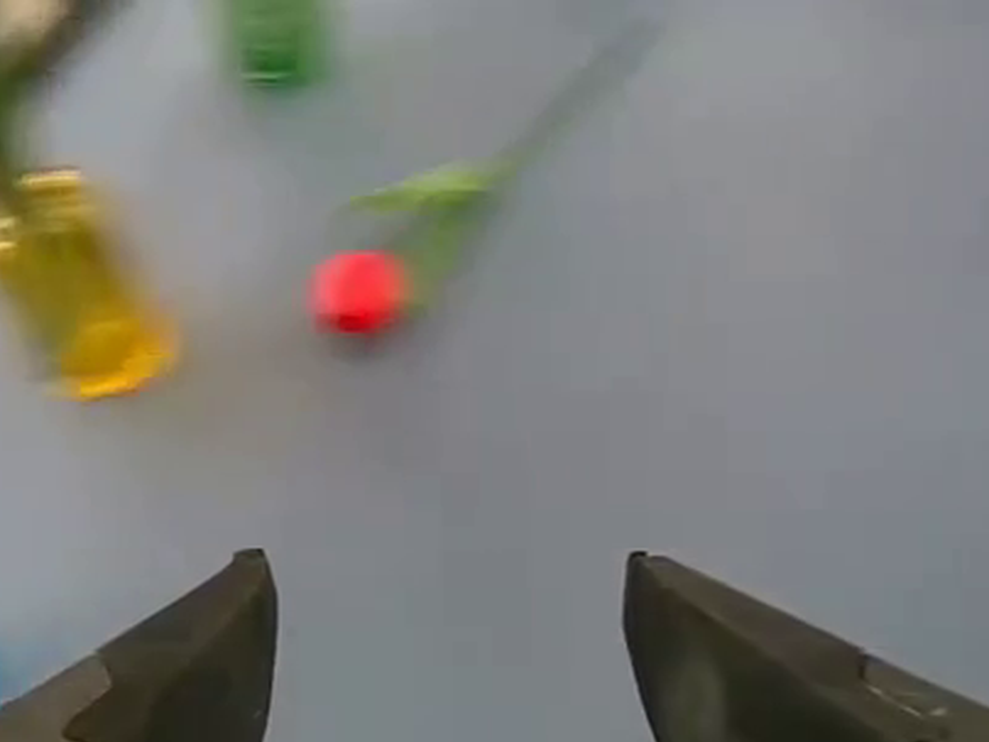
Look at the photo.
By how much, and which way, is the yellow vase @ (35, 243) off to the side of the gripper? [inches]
left: 6.1 in
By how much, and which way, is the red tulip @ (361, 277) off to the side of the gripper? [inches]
left: 0.8 in
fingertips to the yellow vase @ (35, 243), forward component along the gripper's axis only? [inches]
9.4 in
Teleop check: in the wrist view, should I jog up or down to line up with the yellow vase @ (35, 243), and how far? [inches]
up: 0.9 in
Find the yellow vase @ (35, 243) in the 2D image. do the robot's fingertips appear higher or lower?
lower
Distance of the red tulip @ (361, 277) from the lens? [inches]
15.1 in
